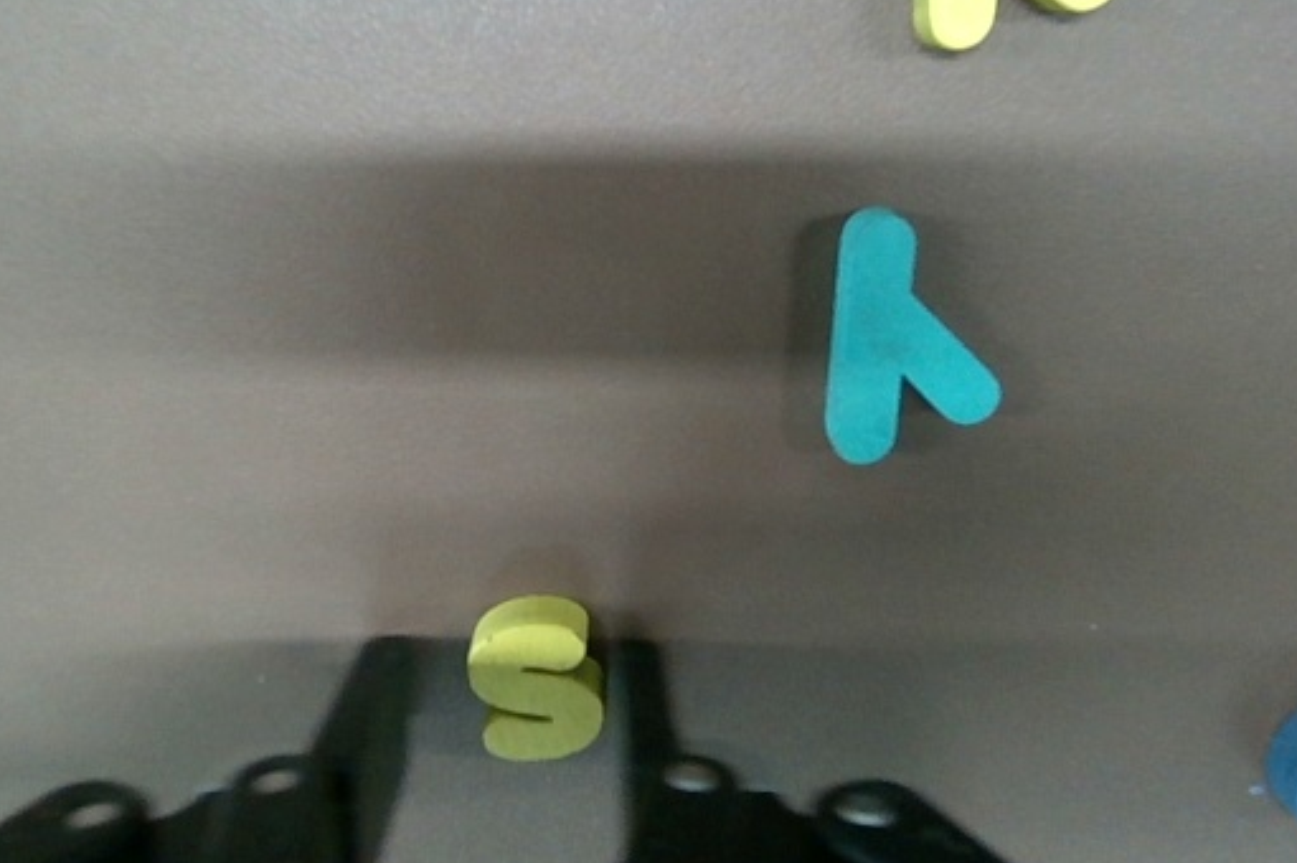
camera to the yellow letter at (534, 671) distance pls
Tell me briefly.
That's 14.6 centimetres.
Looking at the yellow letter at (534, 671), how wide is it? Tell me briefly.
I'd say 1.9 centimetres.
